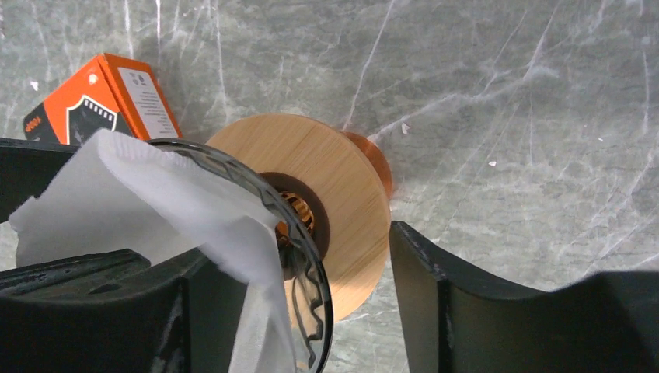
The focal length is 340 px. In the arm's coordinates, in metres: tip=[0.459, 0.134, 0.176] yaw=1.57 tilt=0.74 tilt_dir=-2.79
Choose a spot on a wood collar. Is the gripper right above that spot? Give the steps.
Wood collar: pixel (343, 179)
Going straight down, the gripper lands at: (322, 227)
Gap right in the image ~ 0.003 m
Gap up in the image ~ 0.018 m
Image right, in the arm's axes = (cos(yaw), sin(yaw)) = (cos(1.57), sin(1.57)) = (0.001, 1.000)
Image up, in the arm's axes = (-sin(yaw), cos(yaw)) = (-1.000, 0.001)
Move = gap right * image right + gap up * image up = 0.003 * (0.001, 1.000) + 0.018 * (-1.000, 0.001) = (-0.018, 0.003) m
New position = tip + move = (0.459, 0.134) + (-0.018, 0.003) = (0.441, 0.137) m
Distance to move = sqrt((-0.018)**2 + 0.003**2) = 0.018 m
Lined up (within 0.02 m)? 0.018 < 0.02, so yes
